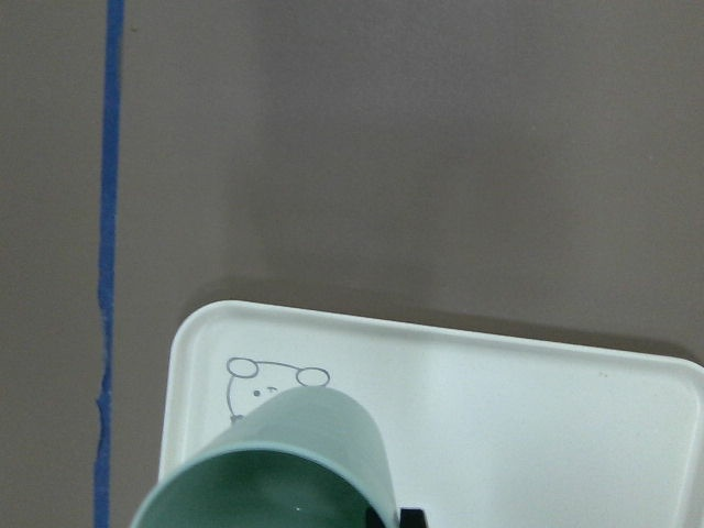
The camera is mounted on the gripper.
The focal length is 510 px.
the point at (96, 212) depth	29.6cm
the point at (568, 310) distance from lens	28.6cm
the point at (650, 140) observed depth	27.5cm
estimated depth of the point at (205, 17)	28.2cm
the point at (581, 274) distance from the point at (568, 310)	2.2cm
